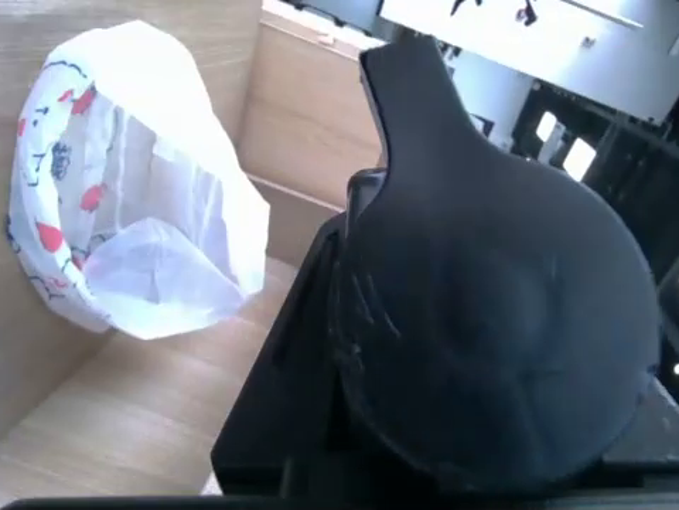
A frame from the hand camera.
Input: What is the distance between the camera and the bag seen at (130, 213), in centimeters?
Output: 56.9
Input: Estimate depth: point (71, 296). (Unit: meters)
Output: 0.461
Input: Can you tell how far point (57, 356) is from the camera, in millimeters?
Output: 534
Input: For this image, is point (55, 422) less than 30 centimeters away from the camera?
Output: no
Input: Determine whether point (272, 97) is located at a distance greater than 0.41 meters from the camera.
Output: yes
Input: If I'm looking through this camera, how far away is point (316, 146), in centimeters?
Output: 81.1
